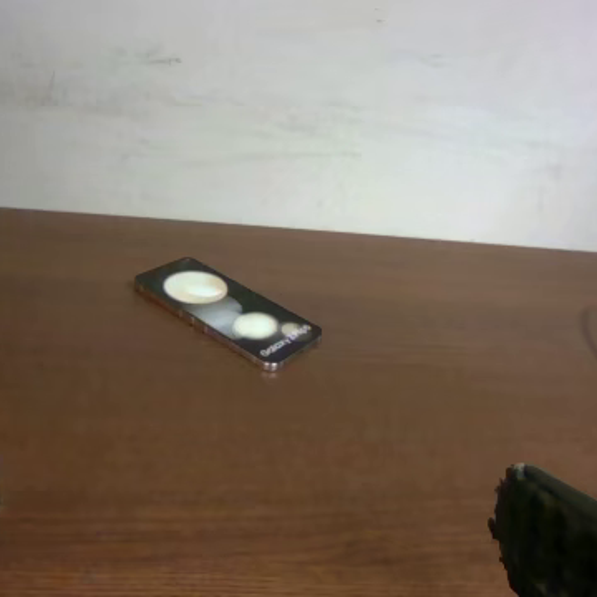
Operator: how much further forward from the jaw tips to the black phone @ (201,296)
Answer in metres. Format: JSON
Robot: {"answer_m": 0.355}
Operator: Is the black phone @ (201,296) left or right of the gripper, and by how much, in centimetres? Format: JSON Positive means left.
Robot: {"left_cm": 4.8}
